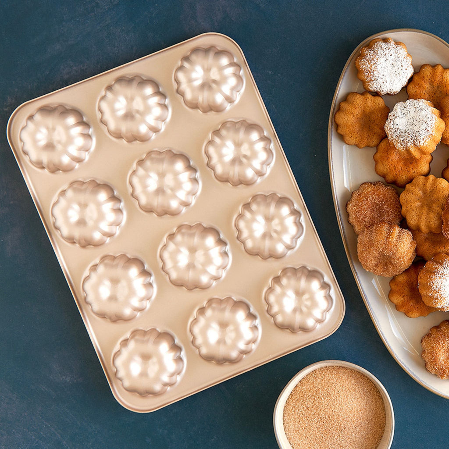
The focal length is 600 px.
Give an estimate of the distance between the point at <168, 316> and the golden brown mini cake at <384, 66>. -> about 13.5 in
What's the z-distance of the golden brown mini cake at <384, 66> from the camera? -> about 24.4 in
Find the distance between the point at <121, 349> and the camera. -> about 24.7 in
distance camera the point at <168, 316> -> about 25.1 in
depth from camera for the point at <219, 235> -> about 25.0 in
is the point at <9, 372> closer than 10 in to the camera -> no
Give an estimate of the distance between the point at <121, 349> and the point at <219, 235>. -> about 6.1 in
